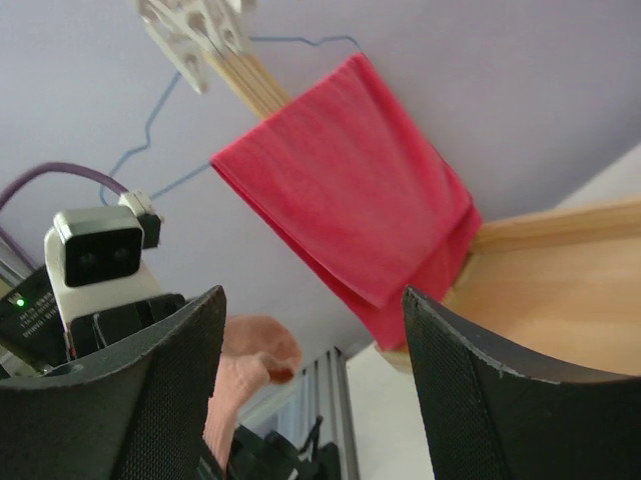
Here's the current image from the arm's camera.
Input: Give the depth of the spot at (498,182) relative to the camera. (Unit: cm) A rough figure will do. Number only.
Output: 63
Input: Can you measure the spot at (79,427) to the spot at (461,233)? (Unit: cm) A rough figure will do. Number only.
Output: 57
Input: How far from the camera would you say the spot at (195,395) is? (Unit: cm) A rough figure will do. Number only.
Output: 11
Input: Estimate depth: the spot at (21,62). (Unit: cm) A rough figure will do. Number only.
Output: 57
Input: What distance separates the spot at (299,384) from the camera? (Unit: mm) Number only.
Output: 704
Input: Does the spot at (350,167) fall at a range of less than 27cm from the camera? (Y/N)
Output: N
